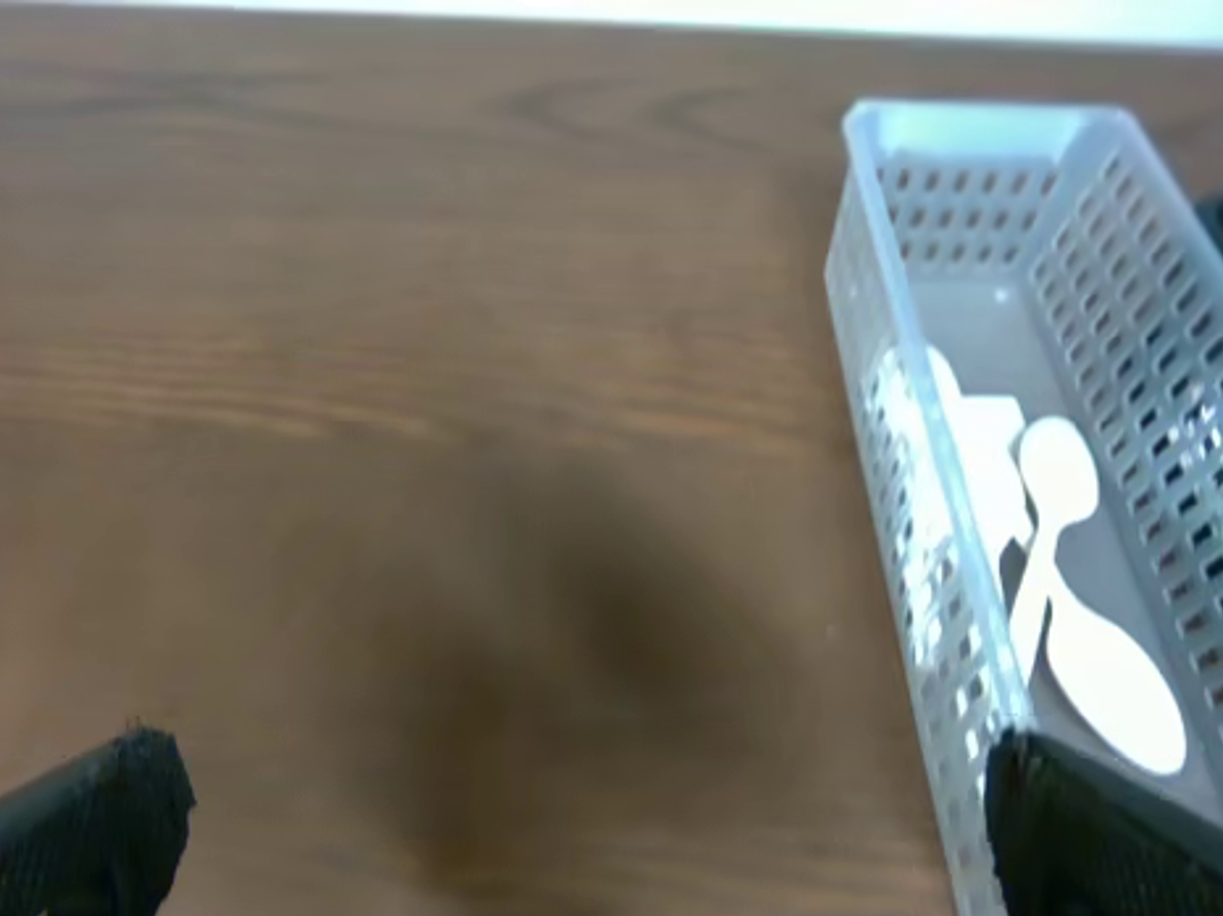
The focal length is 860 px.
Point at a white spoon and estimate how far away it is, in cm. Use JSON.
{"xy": [1111, 680], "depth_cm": 31.6}
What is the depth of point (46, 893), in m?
0.073
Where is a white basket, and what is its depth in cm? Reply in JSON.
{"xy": [1024, 254], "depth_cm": 42.4}
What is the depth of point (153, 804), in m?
0.090
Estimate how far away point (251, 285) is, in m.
0.428
